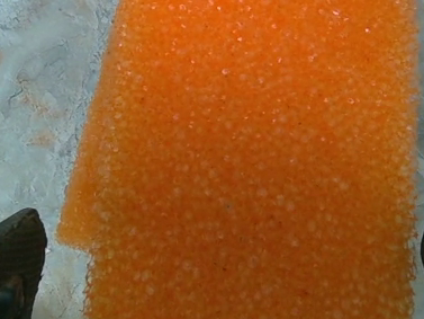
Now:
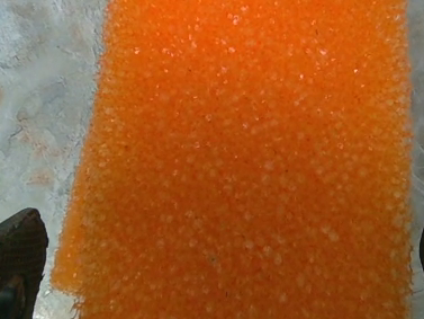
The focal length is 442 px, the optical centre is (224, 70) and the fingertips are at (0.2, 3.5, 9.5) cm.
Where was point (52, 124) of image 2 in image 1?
[53, 86]
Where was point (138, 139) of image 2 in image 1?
[155, 91]
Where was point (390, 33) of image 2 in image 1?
out of view
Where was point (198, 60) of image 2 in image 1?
[215, 17]
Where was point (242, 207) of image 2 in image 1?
[256, 158]
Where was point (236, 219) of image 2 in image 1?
[250, 169]
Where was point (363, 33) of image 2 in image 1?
out of view
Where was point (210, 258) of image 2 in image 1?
[225, 206]
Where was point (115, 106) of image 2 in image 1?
[131, 59]
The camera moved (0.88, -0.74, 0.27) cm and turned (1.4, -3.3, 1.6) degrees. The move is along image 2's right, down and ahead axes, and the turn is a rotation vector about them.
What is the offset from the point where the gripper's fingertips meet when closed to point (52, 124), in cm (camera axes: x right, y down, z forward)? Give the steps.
Match in image 1: (53, 86)
Lens distortion: small
Without the rotation = (53, 86) rotated by (-1.4, 3.3, -1.6) degrees = (82, 101)
Shift in x = 82 - 52 = 30 px
Pixels from centre = 82 - 224 = -142 px
Depth = (focal length * move right - pixels from centre * move ahead) / shift = (442 * 0.88 - (-142) * 0.27) / 30 = (388.96 - (-38.34)) / 30 = 427.3 / 30 = 14.2 cm
Right of the camera = (x - centre x) * depth / focal length = (52 - 224) * 14.2 / 442 = -5.5 cm
Down from the camera = (y - centre y) * depth / focal length = (124 - 70) * 14.2 / 442 = 1.7 cm
Offset = (right, down, depth) - fingertips = (-5.5, 1.7, 14.2) - (0.2, 3.5, 9.5) = (-5.7, -1.8, 4.7) cm
Between the fingers? no
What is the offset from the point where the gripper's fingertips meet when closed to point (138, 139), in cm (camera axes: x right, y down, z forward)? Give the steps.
Match in image 1: (155, 91)
Lens distortion: small
Without the rotation = (155, 91) rotated by (-1.4, 3.3, -1.6) degrees = (182, 103)
Shift in x = 182 - 138 = 44 px
Pixels from centre = 182 - 224 = -42 px
Depth = (focal length * move right - pixels from centre * move ahead) / shift = (442 * 0.88 - (-42) * 0.27) / 44 = (388.96 - (-11.34)) / 44 = 400.3 / 44 = 9.1 cm
Right of the camera = (x - centre x) * depth / focal length = (138 - 224) * 9.1 / 442 = -1.8 cm
Down from the camera = (y - centre y) * depth / focal length = (139 - 70) * 9.1 / 442 = 1.4 cm
Offset = (right, down, depth) - fingertips = (-1.8, 1.4, 9.1) - (0.2, 3.5, 9.5) = (-2.0, -2.1, -0.4) cm
Between the fingers? no
